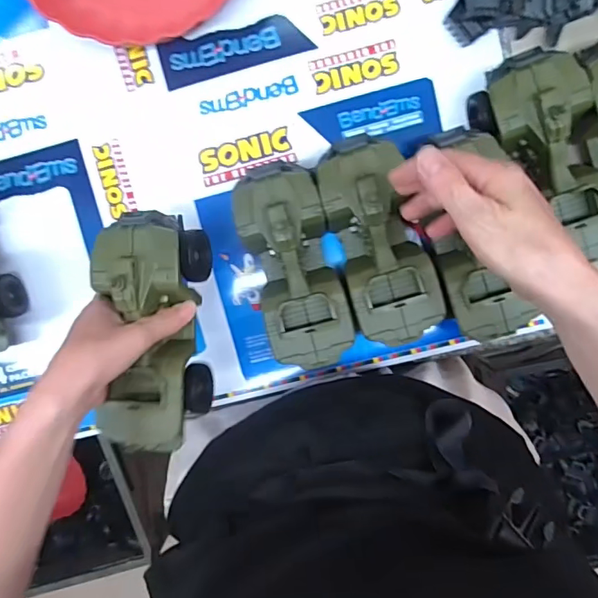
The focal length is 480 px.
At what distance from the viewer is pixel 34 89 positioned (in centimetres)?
48.2

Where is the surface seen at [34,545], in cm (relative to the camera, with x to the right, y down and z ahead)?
(-17.5, 16.3, 30.6)

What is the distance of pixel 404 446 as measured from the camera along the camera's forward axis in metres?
0.329

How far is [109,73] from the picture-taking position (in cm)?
47.6

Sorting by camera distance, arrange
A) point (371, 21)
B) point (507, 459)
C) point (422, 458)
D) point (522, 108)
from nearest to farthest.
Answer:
point (422, 458) < point (507, 459) < point (522, 108) < point (371, 21)

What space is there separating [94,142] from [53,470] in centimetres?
32.7

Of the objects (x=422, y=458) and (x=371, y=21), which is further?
(x=371, y=21)

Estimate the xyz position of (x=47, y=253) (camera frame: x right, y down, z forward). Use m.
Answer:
(-0.270, -0.048, 0.510)

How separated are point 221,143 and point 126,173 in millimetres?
102

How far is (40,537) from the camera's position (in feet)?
1.017

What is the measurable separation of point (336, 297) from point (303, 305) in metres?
0.040

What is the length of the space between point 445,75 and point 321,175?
6.55 inches

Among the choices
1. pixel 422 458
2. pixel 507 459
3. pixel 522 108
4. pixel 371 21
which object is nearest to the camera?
pixel 422 458

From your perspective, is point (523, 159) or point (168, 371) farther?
point (523, 159)

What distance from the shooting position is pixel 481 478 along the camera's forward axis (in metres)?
0.306

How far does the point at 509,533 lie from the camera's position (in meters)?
0.237

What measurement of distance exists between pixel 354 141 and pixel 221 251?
17.4cm

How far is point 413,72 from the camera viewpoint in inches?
18.57

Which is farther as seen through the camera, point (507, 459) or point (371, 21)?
point (371, 21)

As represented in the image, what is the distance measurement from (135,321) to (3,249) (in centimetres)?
23.6

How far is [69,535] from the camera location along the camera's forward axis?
1.077 metres

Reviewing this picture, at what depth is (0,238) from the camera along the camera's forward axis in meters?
0.497

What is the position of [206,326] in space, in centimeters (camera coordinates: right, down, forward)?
(-9.9, 2.9, 50.7)
